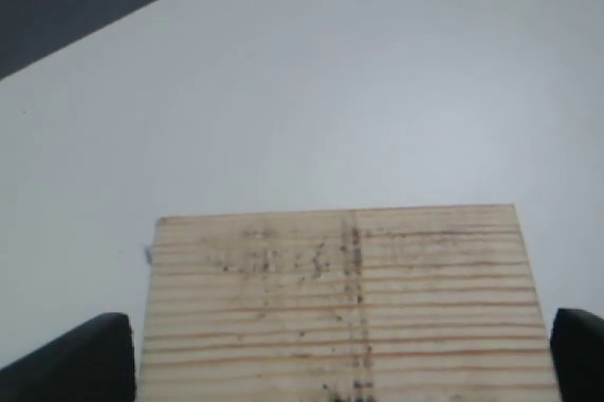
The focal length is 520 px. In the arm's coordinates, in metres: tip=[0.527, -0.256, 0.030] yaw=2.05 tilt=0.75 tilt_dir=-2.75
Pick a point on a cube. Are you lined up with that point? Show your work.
Cube: at (339, 350)
Spot straight below the gripper: (343, 369)
Gap right in the picture ≈ -0.003 m
Gap up in the picture ≈ 0.001 m
Picture right, in the arm's axes = (cos(yaw), sin(yaw)) = (cos(2.05), sin(2.05)) = (-0.461, 0.887)
Picture up, in the arm's axes = (-sin(yaw), cos(yaw)) = (-0.887, -0.461)
Move = gap right * picture right + gap up * picture up = -0.003 * (-0.461, 0.887) + 0.001 * (-0.887, -0.461) = (0.000, -0.003) m
Target = tip + move = (0.527, -0.256) + (0.000, -0.003) = (0.527, -0.259) m
Distance to move = sqrt(0.000^2 + (-0.003)^2) = 0.003 m
Lined up (within 0.02 m)? 0.003 < 0.02, so yes
